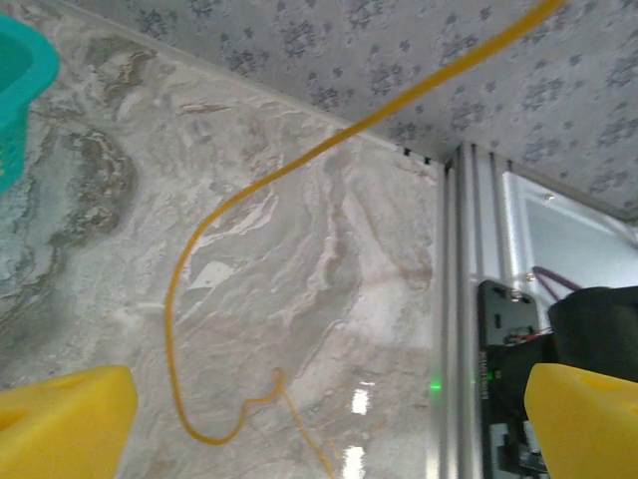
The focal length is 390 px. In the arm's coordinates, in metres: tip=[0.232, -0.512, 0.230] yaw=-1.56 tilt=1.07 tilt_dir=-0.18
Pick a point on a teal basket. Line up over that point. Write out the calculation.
Teal basket: pixel (30, 64)
Where the gripper would land: (228, 457)
Gap right in the picture: about -0.159 m
Gap up in the picture: about 0.198 m
Picture right, in the arm's axes = (cos(yaw), sin(yaw)) = (cos(-1.56), sin(-1.56)) = (0.011, -1.000)
Picture up, in the arm's axes = (-sin(yaw), cos(yaw)) = (1.000, 0.011)
Move = gap right * picture right + gap up * picture up = -0.159 * (0.011, -1.000) + 0.198 * (1.000, 0.011) = (0.196, 0.161) m
New position = tip + move = (0.232, -0.512) + (0.196, 0.161) = (0.428, -0.351) m
Length of the move = sqrt(0.196^2 + 0.161^2) = 0.254 m
Lined up already (within 0.02 m)? 0.254 >= 0.02, so no
